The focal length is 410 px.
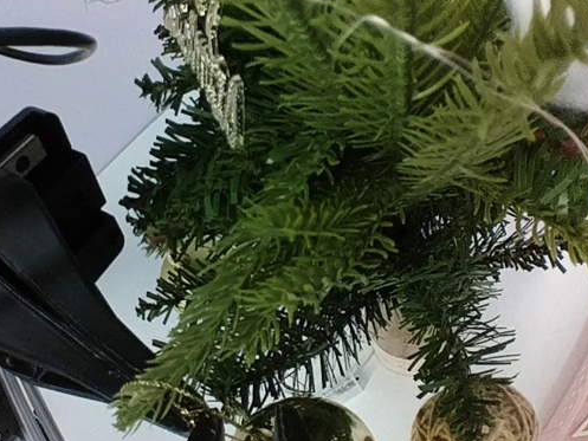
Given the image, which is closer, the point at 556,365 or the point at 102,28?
the point at 556,365

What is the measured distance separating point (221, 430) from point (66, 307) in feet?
0.150

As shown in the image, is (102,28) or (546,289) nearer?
(546,289)

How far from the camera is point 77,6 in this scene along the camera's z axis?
47.9 cm

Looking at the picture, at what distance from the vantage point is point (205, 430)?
0.079 metres

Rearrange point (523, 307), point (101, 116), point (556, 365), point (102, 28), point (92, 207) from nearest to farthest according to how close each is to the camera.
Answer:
point (92, 207) → point (556, 365) → point (523, 307) → point (102, 28) → point (101, 116)

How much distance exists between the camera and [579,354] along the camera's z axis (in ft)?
0.941

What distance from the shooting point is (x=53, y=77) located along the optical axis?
0.503m

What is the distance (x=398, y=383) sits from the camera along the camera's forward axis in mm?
327

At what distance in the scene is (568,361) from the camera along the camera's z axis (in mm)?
287

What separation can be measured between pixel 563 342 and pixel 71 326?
373mm

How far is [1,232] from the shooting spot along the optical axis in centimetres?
8.4

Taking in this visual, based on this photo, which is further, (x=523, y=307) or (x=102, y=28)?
(x=102, y=28)

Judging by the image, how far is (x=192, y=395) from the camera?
0.278ft

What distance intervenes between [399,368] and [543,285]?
0.158 metres

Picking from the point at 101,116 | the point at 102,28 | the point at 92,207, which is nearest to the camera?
the point at 92,207

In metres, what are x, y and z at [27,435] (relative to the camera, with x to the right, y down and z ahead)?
(-0.321, 0.270, 0.376)

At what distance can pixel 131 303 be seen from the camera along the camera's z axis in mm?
456

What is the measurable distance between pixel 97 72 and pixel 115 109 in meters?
0.072

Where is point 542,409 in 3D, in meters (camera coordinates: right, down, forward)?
(0.211, 0.156, 0.274)

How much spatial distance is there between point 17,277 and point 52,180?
4.9 centimetres

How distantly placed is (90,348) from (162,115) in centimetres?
65.0

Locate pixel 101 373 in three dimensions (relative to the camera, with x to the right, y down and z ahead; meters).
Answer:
(-0.043, 0.035, 0.080)
